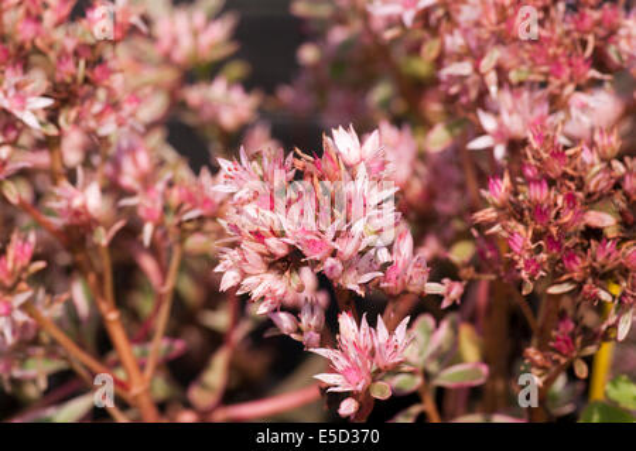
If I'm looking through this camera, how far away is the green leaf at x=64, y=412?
I'd say 272 mm.

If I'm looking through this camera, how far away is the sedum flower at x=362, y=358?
I'd say 215 mm.

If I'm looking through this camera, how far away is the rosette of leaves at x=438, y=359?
I'd say 274 mm.

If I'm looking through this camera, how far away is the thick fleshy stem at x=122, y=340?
I'd say 262 mm.

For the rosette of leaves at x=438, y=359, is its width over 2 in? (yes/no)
no

